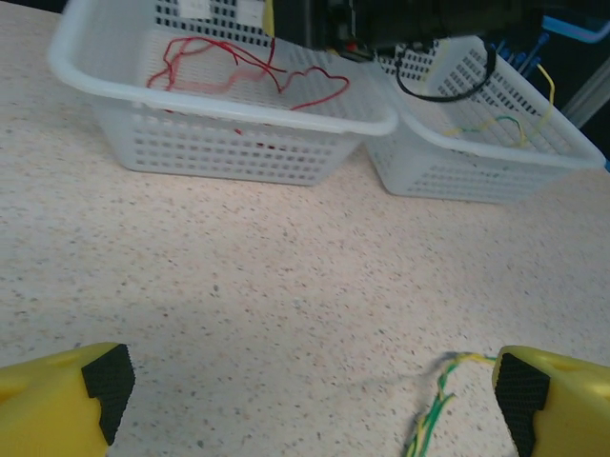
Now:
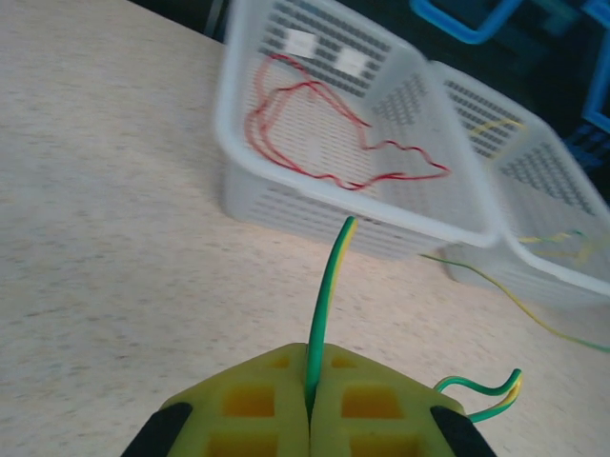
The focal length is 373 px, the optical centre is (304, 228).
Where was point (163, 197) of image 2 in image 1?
[59, 167]
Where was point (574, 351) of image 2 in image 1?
[538, 239]
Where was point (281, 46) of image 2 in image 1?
[175, 12]
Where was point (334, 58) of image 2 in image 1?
[232, 13]
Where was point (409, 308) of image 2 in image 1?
[342, 226]
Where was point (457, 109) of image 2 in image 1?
hidden
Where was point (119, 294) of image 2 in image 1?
[13, 257]
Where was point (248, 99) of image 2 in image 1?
[148, 68]
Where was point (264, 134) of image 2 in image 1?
hidden
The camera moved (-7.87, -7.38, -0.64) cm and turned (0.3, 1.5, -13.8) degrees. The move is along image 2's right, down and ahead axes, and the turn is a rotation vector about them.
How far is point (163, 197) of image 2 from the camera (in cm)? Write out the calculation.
Same point in image 1: (59, 167)
Lens distortion: small
Corrected for the turn = (59, 167) rotated by (-0.3, -1.5, 13.8) degrees = (67, 109)
Shift in x = 67 − 163 = -96 px
Pixels from centre = 67 − 304 = -237 px
Depth = (focal length × move right − pixels from centre × move ahead) ÷ shift = (373 × (-7.87) − (-237) × (-0.64)) ÷ (-96) = (-2935.51 − 151.68) ÷ (-96) = -3087.19 ÷ (-96) = 32.2 cm
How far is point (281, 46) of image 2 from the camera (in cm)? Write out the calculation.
Same point in image 1: (175, 12)
Lens distortion: small
Corrected for the turn = (175, 12) rotated by (-0.3, -1.5, 13.8) degrees = (220, -13)
Shift in x = 220 − 281 = -61 px
Pixels from centre = 220 − 304 = -84 px
Depth = (focal length × move right − pixels from centre × move ahead) ÷ shift = (373 × (-7.87) − (-84) × (-0.64)) ÷ (-61) = (-2935.51 − 53.76) ÷ (-61) = -2989.27 ÷ (-61) = 49.0 cm
